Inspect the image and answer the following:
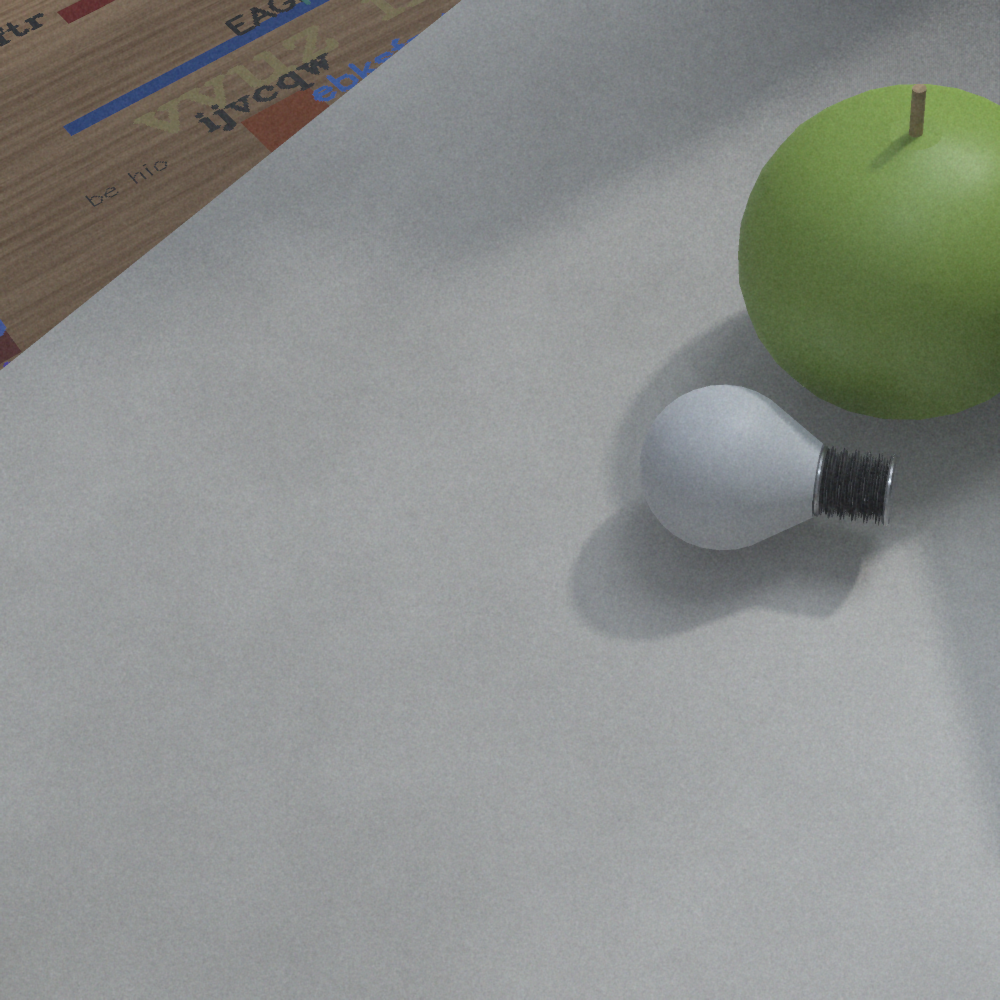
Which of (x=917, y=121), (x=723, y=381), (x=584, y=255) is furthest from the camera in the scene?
(x=584, y=255)

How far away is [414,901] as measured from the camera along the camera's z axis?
0.947 feet

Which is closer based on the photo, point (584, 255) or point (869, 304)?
point (869, 304)

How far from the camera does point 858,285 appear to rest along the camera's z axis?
0.30m

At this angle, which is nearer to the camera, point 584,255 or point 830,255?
point 830,255

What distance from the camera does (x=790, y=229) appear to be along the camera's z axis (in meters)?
0.31

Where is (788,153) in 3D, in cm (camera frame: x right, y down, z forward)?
(5.5, -6.6, 31.5)

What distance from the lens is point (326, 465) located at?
35.3 centimetres

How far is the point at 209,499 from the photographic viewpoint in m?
0.35

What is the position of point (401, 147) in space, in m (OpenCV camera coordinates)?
(-0.025, -0.088, 0.414)

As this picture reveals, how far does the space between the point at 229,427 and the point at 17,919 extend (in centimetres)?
11.6

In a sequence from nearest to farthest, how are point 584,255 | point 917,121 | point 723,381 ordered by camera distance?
point 917,121 < point 723,381 < point 584,255

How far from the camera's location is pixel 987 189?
295 millimetres

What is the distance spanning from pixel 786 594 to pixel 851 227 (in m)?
0.07

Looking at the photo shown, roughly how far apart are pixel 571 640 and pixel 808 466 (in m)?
0.06

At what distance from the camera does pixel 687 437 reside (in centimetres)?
30.5

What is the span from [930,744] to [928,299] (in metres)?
0.08

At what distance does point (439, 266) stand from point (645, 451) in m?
0.10

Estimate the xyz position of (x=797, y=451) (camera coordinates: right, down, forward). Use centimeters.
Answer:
(5.5, -0.9, 30.6)

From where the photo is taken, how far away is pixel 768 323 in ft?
1.04

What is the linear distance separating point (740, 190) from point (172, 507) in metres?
0.15

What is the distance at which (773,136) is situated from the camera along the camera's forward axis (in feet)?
1.30

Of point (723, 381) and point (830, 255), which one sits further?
point (723, 381)
